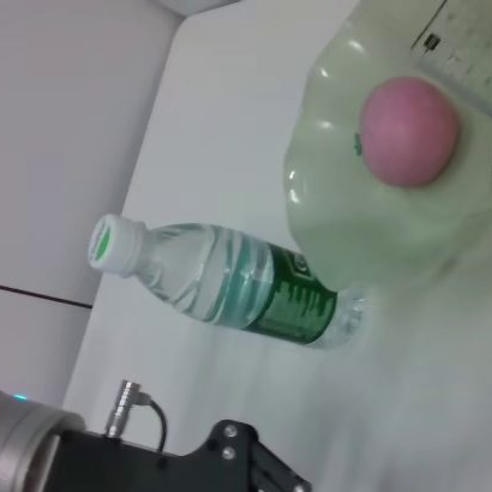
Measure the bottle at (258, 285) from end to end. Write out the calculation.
True size ≈ 17.7 cm
Endpoints: (89, 243), (360, 311)
Size in the image = √((360 - 89)² + (311 - 243)²) = 279 px
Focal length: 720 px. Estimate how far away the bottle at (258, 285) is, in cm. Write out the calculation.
Distance from the camera = focal length × true size / size in the image = 720 × 17.7 / 279 = 45.7 cm
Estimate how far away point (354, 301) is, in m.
0.483
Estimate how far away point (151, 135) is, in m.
0.827
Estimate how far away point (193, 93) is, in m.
0.772
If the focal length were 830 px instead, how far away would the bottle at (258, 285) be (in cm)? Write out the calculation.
Distance from the camera = focal length × true size / size in the image = 830 × 17.7 / 279 = 52.7 cm
